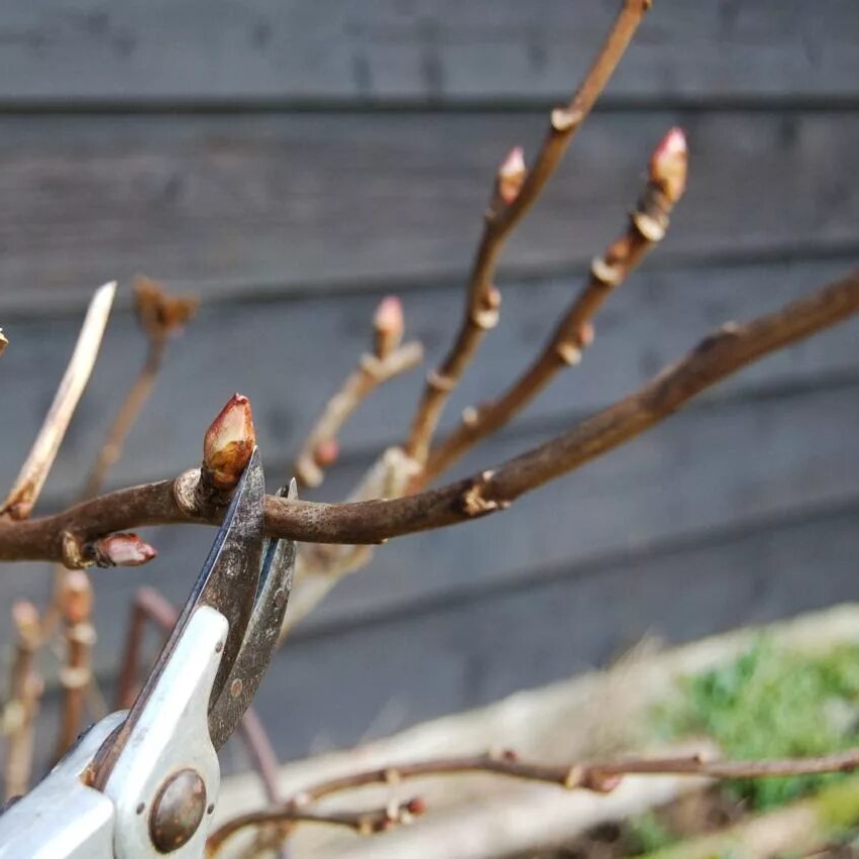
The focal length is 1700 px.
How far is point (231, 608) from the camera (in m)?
0.323
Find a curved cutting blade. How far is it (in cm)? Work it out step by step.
Location: (255, 637)
Endpoints: (219, 748), (297, 488)
Apparent size = √((297 - 219)² + (748 - 488)²) = 271 px
True size ≈ 5.3 cm
Distance = focal length × true size / apparent size = 1700 × 5.3 / 271 = 33.2 cm
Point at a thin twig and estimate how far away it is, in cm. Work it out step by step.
Location: (580, 309)
Endpoints: (417, 488), (686, 151)
Apparent size = √((686 - 417)² + (488 - 151)²) = 431 px
True size ≈ 10.5 cm
Distance = focal length × true size / apparent size = 1700 × 10.5 / 431 = 41.4 cm
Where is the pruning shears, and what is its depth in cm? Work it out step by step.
Location: (168, 717)
Endpoints: (71, 857), (292, 480)
Apparent size = √((292 - 71)² + (857 - 480)²) = 437 px
True size ≈ 8.1 cm
Distance = focal length × true size / apparent size = 1700 × 8.1 / 437 = 31.5 cm
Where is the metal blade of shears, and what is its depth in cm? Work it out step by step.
Location: (216, 594)
Endpoints: (102, 786), (262, 466)
Apparent size = √((262 - 102)² + (786 - 466)²) = 358 px
True size ≈ 6.6 cm
Distance = focal length × true size / apparent size = 1700 × 6.6 / 358 = 31.3 cm
